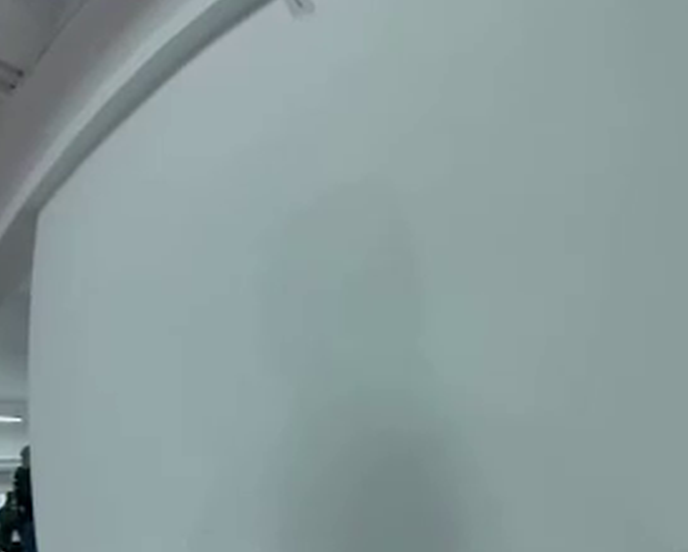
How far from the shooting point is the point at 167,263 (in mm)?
660

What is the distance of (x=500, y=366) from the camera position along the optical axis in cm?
38.7

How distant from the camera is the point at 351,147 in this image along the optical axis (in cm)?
56.6

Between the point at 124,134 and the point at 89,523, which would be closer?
the point at 89,523

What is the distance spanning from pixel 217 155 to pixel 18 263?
1.243 metres

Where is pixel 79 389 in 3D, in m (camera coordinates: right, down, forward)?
(-0.581, 0.220, 0.682)

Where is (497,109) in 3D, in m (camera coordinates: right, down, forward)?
(0.193, -0.212, 0.494)

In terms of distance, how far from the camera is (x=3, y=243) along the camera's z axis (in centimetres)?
114.9

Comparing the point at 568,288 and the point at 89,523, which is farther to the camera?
the point at 89,523

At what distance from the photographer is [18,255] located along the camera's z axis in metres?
1.234

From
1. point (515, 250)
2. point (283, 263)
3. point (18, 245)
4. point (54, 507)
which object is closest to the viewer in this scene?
point (515, 250)

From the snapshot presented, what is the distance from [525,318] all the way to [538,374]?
57 mm

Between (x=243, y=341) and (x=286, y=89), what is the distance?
1.459 feet

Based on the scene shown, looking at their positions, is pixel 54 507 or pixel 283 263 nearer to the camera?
pixel 283 263

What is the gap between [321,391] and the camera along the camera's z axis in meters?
0.453

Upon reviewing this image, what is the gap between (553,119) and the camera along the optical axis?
0.460 metres

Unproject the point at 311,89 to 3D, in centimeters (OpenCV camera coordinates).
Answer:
(-4.3, -30.9, 64.6)

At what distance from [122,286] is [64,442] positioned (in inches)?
15.87

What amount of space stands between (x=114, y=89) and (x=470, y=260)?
0.971 m

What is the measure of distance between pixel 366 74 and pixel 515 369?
0.474 m

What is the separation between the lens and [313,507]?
1.310ft

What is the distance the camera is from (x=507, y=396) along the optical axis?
1.221 ft

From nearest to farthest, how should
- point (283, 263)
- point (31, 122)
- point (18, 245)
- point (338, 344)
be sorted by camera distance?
1. point (338, 344)
2. point (283, 263)
3. point (18, 245)
4. point (31, 122)
